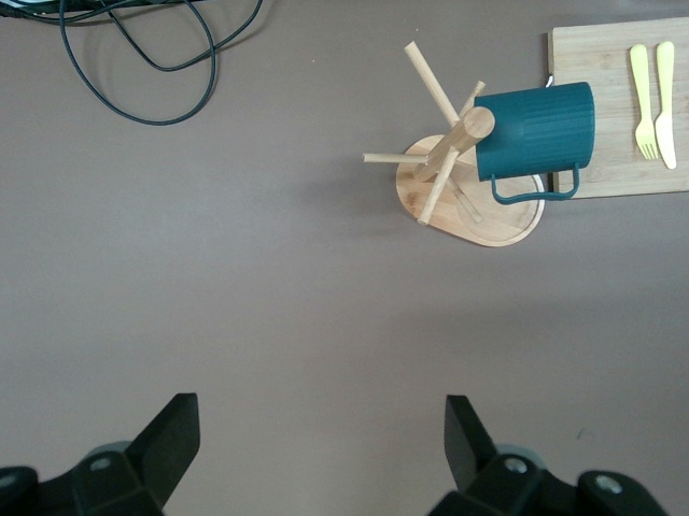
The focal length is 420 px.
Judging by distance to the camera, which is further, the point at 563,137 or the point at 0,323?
the point at 0,323

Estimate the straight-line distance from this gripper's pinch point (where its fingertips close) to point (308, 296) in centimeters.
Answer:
46.3

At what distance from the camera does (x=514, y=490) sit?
96 millimetres

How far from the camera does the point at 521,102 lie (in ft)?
1.17

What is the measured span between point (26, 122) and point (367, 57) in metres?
0.51

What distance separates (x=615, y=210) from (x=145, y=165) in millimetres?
696

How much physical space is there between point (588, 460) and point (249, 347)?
54.8cm

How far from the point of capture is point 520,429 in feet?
2.08

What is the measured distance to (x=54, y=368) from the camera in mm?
637

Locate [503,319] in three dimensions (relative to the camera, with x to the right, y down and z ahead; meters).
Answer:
(0.232, 0.086, 0.623)

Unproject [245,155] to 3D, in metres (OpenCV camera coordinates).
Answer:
(-0.150, -0.158, 0.612)

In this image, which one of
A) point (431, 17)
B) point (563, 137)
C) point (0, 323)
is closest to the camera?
point (563, 137)

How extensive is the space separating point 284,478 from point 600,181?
0.65 m

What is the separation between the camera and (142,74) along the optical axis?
0.60 metres

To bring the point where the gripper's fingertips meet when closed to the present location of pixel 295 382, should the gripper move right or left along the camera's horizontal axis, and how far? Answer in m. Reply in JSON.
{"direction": "left", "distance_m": 0.069}

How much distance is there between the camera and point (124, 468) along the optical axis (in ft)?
0.34

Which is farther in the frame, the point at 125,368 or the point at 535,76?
the point at 125,368

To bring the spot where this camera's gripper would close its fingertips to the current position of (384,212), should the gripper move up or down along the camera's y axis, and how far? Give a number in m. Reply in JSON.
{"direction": "up", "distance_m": 0.136}

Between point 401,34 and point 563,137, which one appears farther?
point 401,34

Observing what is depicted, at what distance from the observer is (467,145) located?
35.8 centimetres

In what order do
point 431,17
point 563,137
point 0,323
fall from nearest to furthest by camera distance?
point 563,137 → point 431,17 → point 0,323

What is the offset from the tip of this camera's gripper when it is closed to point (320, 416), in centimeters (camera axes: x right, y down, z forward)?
(-3.2, 17.4, 47.4)

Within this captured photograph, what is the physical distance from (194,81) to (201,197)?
0.553 feet

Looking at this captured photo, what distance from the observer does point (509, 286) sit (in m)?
0.62

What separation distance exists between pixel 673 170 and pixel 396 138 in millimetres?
396

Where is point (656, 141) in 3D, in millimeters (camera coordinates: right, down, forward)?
(435, -171, 583)

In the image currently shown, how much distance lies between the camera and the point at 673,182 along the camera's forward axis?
0.59m
